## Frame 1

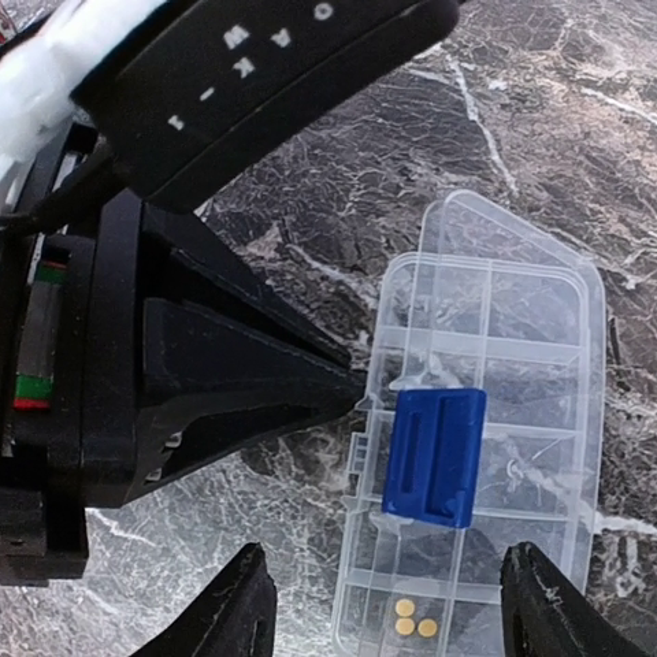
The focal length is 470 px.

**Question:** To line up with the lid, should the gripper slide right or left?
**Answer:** right

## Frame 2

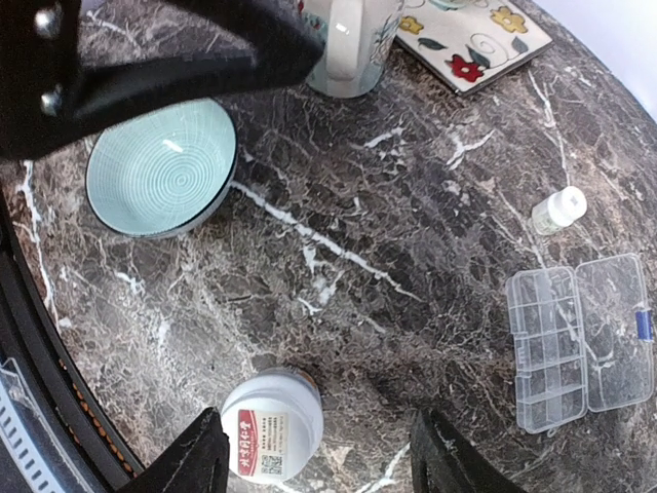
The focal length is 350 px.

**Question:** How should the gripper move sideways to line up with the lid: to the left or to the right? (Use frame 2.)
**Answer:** right

